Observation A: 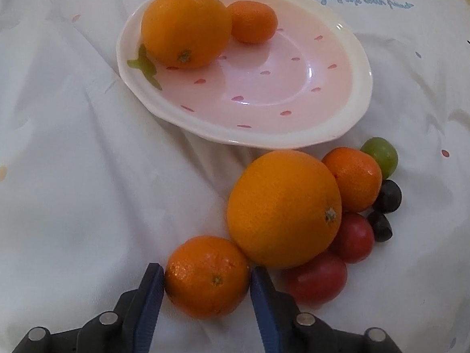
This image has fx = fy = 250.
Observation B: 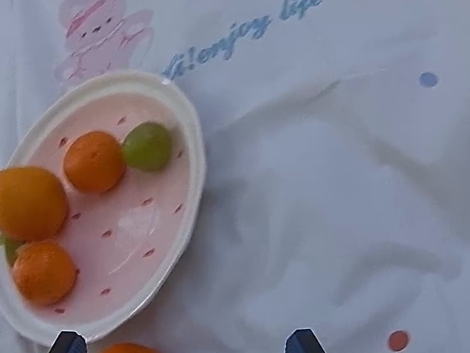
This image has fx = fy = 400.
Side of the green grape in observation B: left.
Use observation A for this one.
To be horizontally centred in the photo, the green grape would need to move left.
